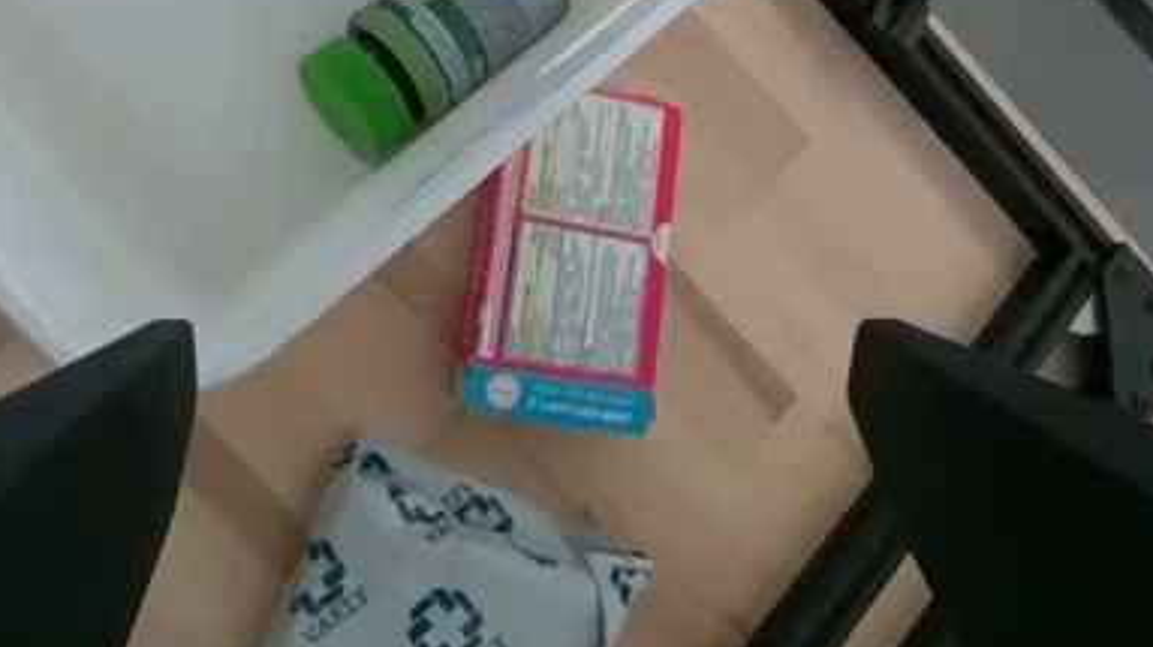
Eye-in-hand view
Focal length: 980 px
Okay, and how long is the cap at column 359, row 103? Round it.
2 in
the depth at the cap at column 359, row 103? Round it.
13 in
